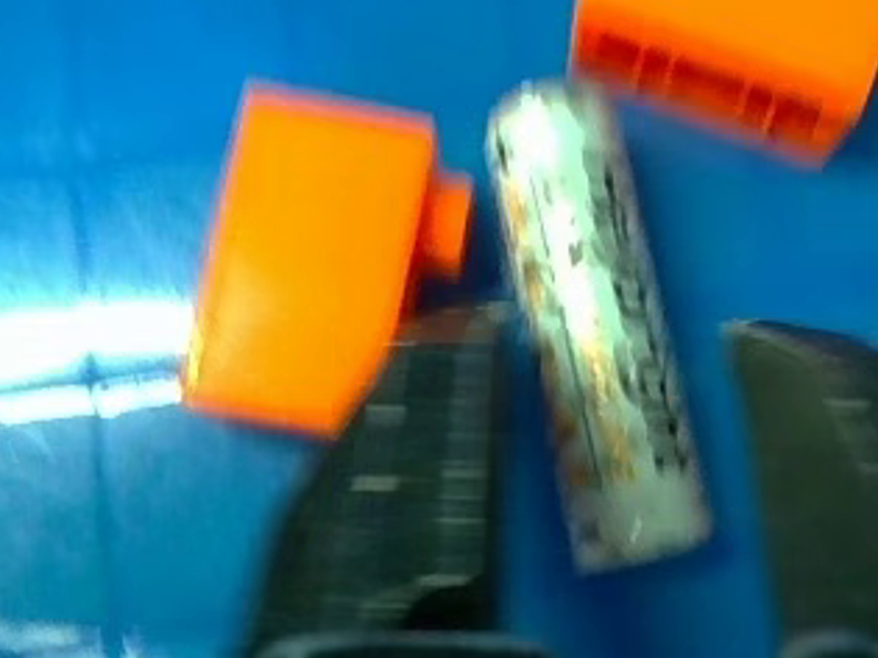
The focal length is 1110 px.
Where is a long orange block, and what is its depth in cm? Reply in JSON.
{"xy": [341, 210], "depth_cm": 9.9}
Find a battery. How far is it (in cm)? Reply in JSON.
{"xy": [575, 246], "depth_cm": 10.5}
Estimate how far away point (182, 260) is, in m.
0.11
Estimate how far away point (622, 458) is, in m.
0.10
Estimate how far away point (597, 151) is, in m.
0.11
